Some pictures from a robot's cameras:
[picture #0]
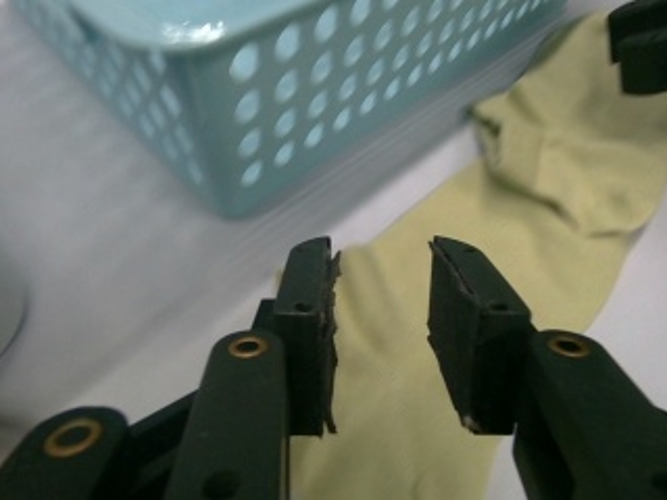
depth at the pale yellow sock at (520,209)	19 cm
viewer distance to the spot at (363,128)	20 cm
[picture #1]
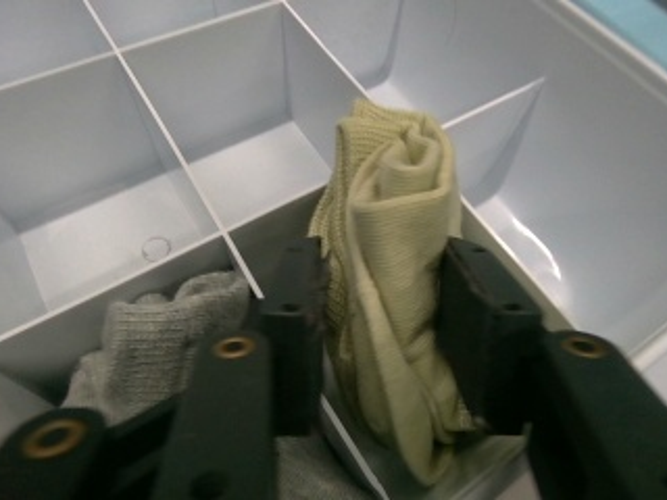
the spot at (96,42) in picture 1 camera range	21 cm
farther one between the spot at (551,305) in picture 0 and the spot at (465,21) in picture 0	the spot at (465,21) in picture 0
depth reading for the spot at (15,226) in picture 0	17 cm
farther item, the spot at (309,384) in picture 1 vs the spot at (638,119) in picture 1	the spot at (638,119) in picture 1
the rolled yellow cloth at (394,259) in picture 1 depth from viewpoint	9 cm
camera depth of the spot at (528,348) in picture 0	7 cm
